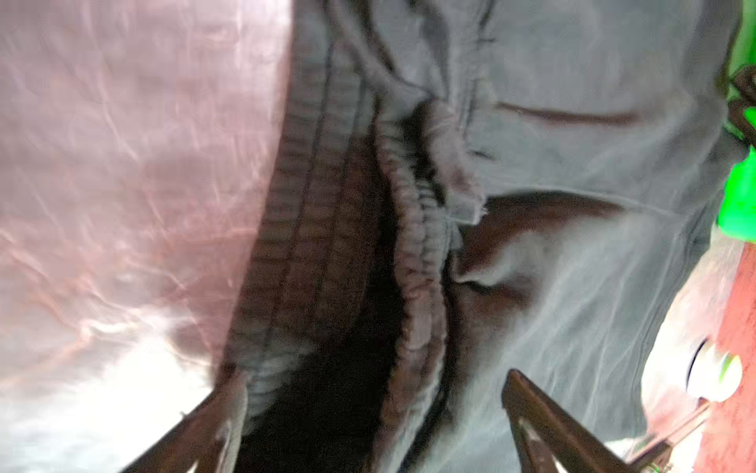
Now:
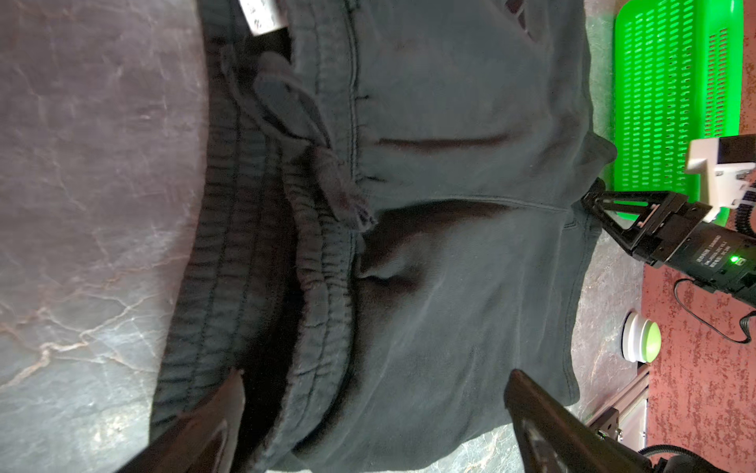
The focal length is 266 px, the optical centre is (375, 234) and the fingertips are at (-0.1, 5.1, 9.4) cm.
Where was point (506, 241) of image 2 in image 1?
[613, 249]
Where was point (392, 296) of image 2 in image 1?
[497, 310]
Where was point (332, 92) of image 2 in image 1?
[459, 24]
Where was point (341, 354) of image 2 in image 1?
[436, 382]
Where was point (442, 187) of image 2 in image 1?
[553, 173]
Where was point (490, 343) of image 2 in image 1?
[572, 367]
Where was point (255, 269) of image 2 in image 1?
[333, 254]
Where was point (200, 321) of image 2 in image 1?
[267, 315]
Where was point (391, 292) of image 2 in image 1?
[495, 306]
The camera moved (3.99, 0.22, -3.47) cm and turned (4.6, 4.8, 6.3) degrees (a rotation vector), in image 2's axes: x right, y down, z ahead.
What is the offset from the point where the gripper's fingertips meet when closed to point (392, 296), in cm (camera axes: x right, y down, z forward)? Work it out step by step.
In image 1: (497, 310)
Lens distortion: small
Corrected for the turn = (497, 310) rotated by (-4.6, -4.8, -6.3) degrees = (482, 318)
Parallax in x = 482 - 392 = 90 px
Pixels from centre = 482 - 375 = 107 px
Depth = (focal length · move right - pixels from centre · move ahead) / parallax = (266 · 3.99 - 107 · (-3.47)) / 90 = (1061.34 - (-371.29)) / 90 = 1432.63 / 90 = 15.9 cm
Right of the camera ≈ 1.1 cm
Down from the camera ≈ 3.4 cm
From the fingertips = (right, down, depth) - fingertips = (1.1, 3.4, 15.9) - (-0.1, 5.1, 9.4) = (1.2, -1.7, 6.5) cm
Between the fingers? no
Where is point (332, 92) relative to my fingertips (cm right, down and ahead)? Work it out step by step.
In image 1: (459, 24)
Lens distortion: small
Corrected for the turn = (459, 24) rotated by (-4.6, -4.8, -6.3) degrees = (411, 54)
Parallax in x = 411 - 332 = 79 px
Pixels from centre = 411 - 375 = 36 px
Depth = (focal length · move right - pixels from centre · move ahead) / parallax = (266 · 3.99 - 36 · (-3.47)) / 79 = (1061.34 - (-124.92)) / 79 = 1186.26 / 79 = 15.0 cm
Right of the camera ≈ -2.4 cm
Down from the camera ≈ -7.6 cm
From the fingertips = (right, down, depth) - fingertips = (-2.4, -7.6, 15.0) - (-0.1, 5.1, 9.4) = (-2.3, -12.7, 5.6) cm
Between the fingers? no
